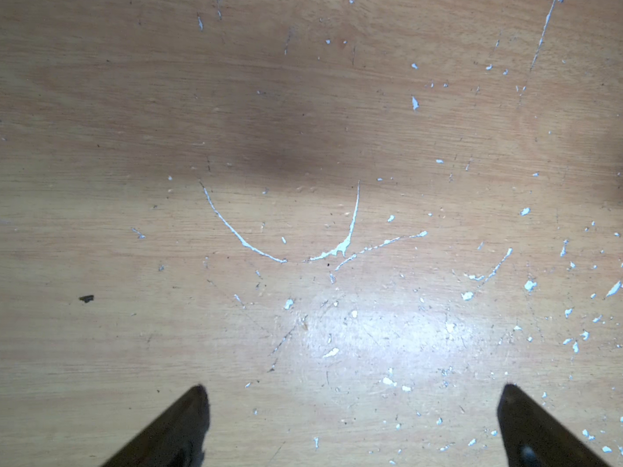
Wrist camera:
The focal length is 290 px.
What's the depth of the spot at pixel x=232, y=41 in this frame? Round it. Answer in a sentence.
The range from the camera to the spot at pixel x=232, y=41 is 18 centimetres.
Pick the farther one: the spot at pixel x=392, y=427 or the spot at pixel x=249, y=212. Answer in a sentence.
Between the spot at pixel x=392, y=427 and the spot at pixel x=249, y=212, the one lying at greater depth is the spot at pixel x=392, y=427.
From this vantage point, how far off is the spot at pixel x=148, y=386? Round it. Answer in a sentence.
The camera is separated from the spot at pixel x=148, y=386 by 22 centimetres.
Compare the depth of the spot at pixel x=146, y=7 and the spot at pixel x=606, y=304; which is closer to the camera? Answer in a sentence.
Between the spot at pixel x=146, y=7 and the spot at pixel x=606, y=304, the lens is nearest to the spot at pixel x=146, y=7.
What depth would a depth sensor at the camera report for the spot at pixel x=280, y=380? Round it. Answer in a sentence.
The image puts the spot at pixel x=280, y=380 at a depth of 22 centimetres.
